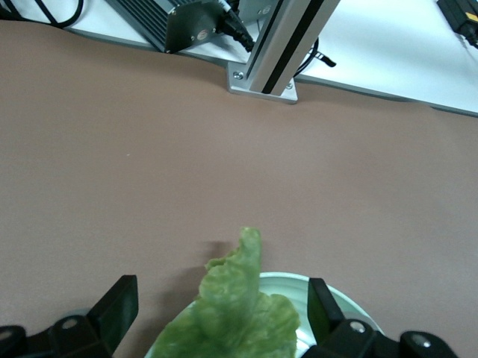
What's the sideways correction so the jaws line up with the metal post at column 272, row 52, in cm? right by 3.8cm
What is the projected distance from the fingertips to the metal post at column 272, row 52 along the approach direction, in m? 0.113m
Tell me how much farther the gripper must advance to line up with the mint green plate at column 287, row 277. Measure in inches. 1.5in
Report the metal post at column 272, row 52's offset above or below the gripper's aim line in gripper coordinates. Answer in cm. up by 17.1cm
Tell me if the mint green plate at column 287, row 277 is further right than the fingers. yes
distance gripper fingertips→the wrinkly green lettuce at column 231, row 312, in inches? 0.6in
